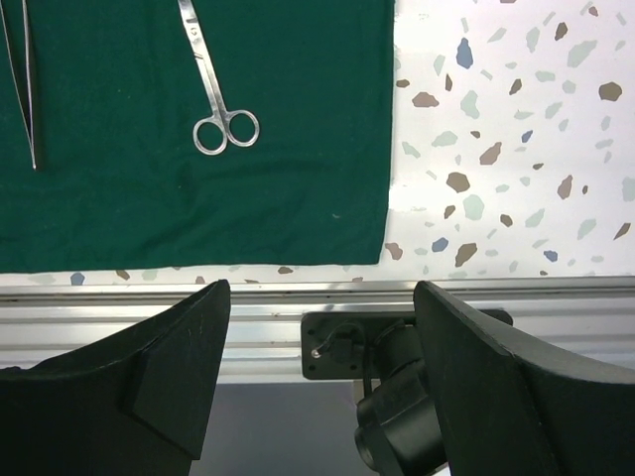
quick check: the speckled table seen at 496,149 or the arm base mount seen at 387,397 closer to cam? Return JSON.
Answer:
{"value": "arm base mount"}
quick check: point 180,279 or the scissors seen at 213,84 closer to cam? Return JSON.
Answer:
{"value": "scissors seen at 213,84"}
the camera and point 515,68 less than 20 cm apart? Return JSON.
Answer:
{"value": false}
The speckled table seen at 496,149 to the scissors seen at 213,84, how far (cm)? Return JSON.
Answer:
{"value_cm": 23.4}
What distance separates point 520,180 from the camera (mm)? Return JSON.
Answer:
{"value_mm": 331}
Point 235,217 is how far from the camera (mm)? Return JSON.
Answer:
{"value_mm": 334}
